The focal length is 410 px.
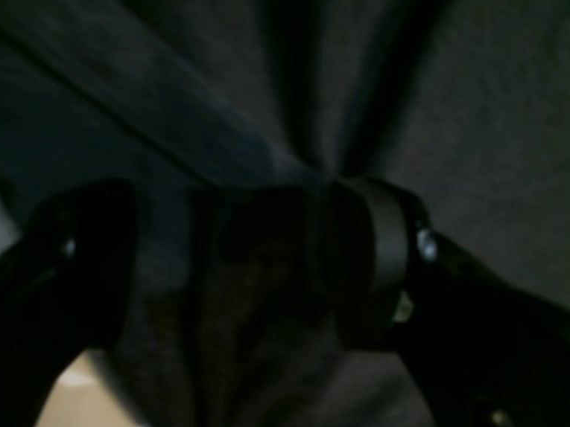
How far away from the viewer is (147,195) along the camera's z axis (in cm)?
11.3

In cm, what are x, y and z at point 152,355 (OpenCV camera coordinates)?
(-4.1, 4.4, 12.0)

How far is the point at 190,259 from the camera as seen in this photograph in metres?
0.120

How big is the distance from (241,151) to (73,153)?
0.151 feet

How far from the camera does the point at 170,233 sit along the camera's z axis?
0.385 feet

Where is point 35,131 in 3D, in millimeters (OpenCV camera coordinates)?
(-64, -21, 98)

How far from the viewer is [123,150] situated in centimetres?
10.7

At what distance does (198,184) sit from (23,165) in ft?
0.152

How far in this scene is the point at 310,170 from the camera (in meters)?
0.127

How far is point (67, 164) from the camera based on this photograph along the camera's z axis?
4.04 inches

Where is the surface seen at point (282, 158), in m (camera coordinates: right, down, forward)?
(-0.001, -0.016, 0.123)

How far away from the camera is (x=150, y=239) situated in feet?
0.380

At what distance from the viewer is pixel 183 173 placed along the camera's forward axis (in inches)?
4.48

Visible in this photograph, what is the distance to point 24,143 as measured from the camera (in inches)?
3.84
